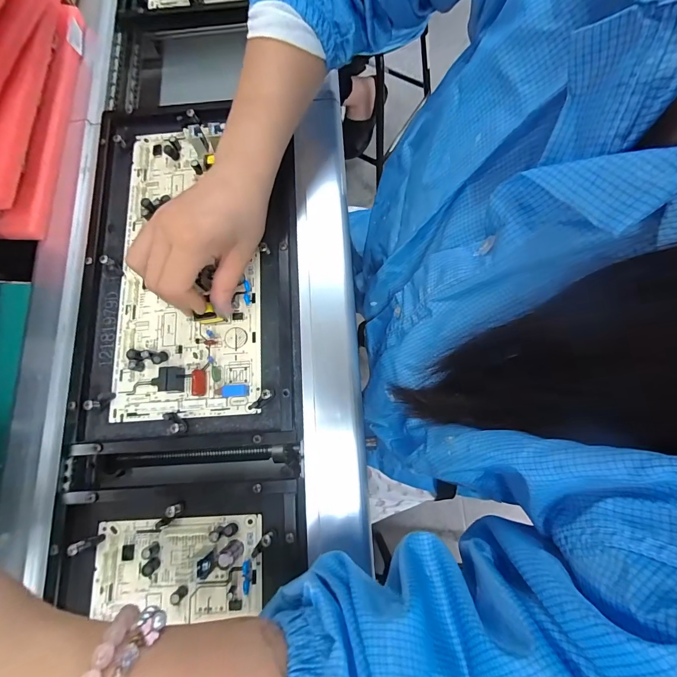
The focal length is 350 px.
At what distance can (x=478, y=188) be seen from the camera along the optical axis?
0.212 metres

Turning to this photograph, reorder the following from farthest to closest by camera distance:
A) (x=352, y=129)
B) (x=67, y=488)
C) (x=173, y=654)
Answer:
(x=352, y=129) > (x=67, y=488) > (x=173, y=654)

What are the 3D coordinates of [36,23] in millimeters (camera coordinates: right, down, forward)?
(-285, -297, 326)

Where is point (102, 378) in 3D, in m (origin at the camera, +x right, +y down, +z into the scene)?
(-0.207, 0.035, 0.302)

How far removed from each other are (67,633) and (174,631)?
0.161 ft

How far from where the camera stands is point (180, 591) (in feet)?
0.839

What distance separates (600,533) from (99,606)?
33.2cm

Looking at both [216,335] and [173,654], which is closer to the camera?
[173,654]

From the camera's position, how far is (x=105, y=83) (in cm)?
38.0

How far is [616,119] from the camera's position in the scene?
0.139 m

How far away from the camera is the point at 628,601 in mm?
125

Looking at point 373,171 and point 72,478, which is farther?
point 373,171

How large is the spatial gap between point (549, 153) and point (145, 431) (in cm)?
33.6

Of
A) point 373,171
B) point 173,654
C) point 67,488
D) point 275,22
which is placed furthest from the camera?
point 373,171

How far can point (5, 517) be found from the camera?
0.891ft

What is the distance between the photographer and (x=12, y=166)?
30.4cm

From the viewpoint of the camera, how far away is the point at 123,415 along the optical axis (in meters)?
0.295

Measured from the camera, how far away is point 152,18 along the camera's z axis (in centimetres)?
39.2

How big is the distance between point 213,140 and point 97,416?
27.1cm

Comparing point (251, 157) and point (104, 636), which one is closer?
point (104, 636)

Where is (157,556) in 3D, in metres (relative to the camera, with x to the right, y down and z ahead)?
(-0.140, 0.169, 0.266)

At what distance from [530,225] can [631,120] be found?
0.163 ft

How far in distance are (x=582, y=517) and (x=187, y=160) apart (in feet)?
1.367
